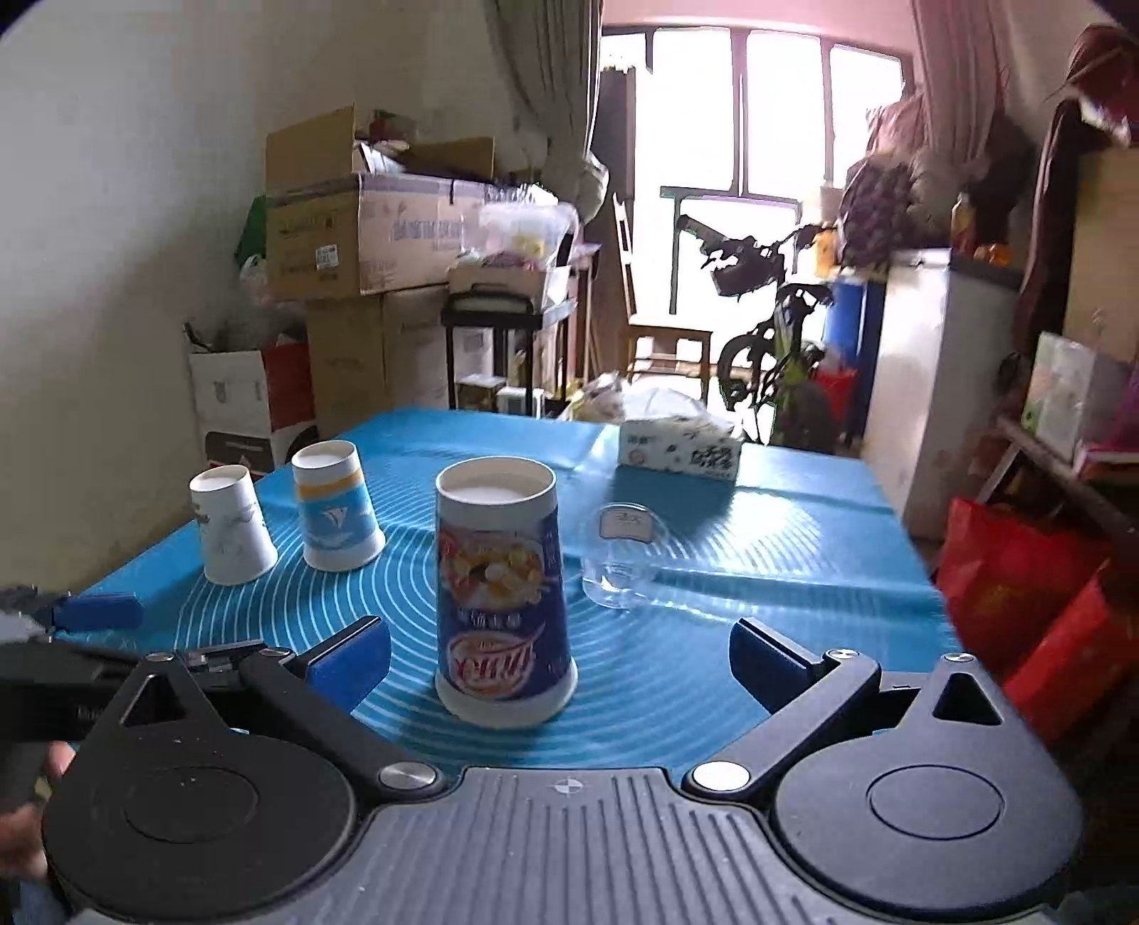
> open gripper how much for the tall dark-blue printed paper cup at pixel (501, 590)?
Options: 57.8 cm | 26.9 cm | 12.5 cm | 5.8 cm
5.8 cm
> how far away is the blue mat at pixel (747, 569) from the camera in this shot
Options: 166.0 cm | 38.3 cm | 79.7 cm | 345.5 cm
38.3 cm
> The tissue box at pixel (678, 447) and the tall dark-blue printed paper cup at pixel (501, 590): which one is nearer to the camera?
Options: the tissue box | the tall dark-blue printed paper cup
the tall dark-blue printed paper cup
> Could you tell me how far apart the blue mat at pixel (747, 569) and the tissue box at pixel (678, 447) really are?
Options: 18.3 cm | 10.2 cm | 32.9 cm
18.3 cm
